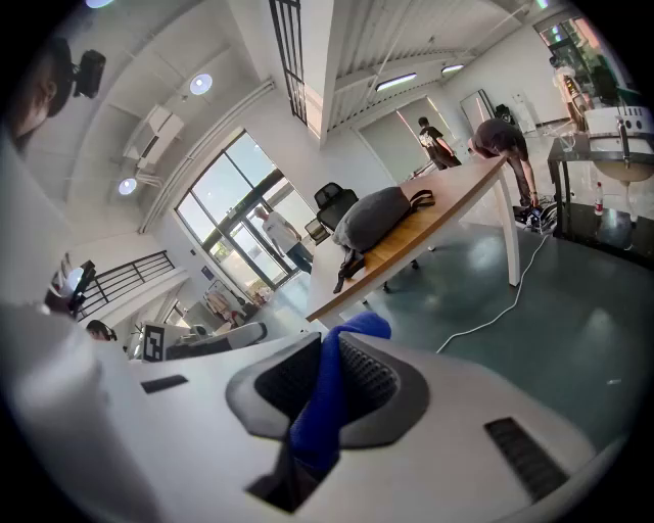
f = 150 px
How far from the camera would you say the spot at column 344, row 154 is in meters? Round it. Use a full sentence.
The spot at column 344, row 154 is at a depth of 3.7 m.
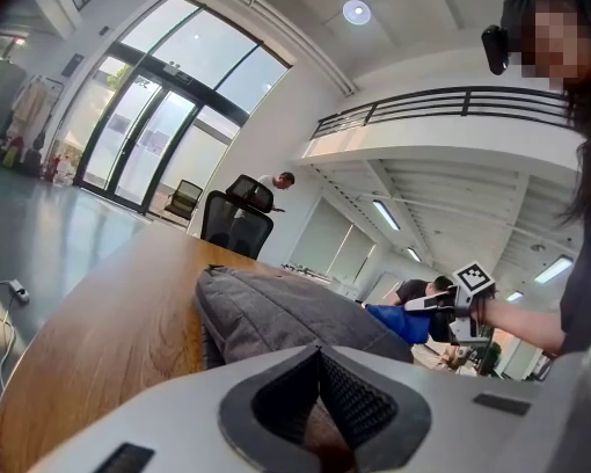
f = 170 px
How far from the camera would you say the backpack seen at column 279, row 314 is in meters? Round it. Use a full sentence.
The backpack seen at column 279, row 314 is at a depth of 0.2 m.
